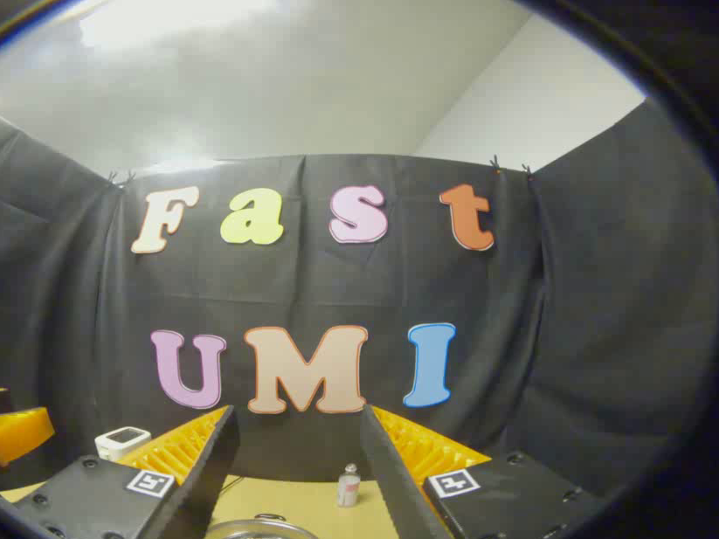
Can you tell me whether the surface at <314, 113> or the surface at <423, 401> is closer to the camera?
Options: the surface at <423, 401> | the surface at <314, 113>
the surface at <423, 401>
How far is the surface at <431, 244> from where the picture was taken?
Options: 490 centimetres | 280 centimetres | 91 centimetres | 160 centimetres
91 centimetres
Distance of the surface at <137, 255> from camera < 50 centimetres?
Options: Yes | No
No
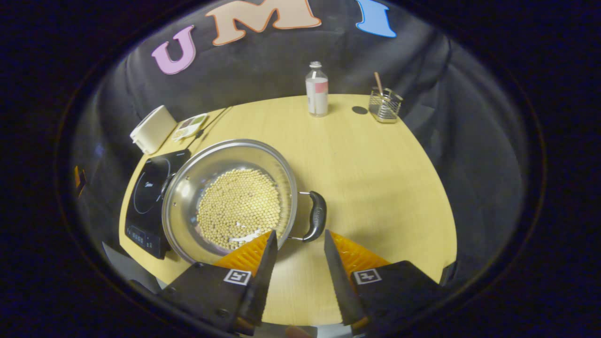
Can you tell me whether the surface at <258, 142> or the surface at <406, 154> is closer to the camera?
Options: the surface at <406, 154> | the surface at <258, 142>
the surface at <258, 142>
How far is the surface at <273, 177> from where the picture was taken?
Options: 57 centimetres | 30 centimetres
30 centimetres
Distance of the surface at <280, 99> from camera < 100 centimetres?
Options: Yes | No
Yes
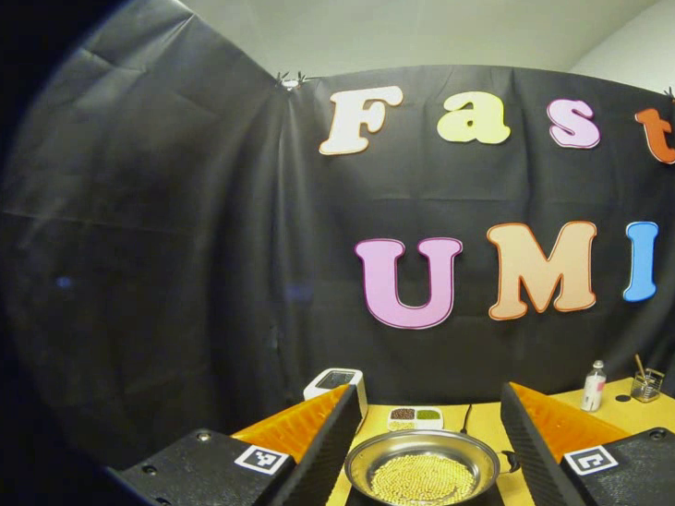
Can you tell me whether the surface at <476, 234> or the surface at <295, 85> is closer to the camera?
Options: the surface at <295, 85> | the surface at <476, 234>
the surface at <476, 234>
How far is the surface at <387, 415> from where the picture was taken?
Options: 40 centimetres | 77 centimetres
77 centimetres
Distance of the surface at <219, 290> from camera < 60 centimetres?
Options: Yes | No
No
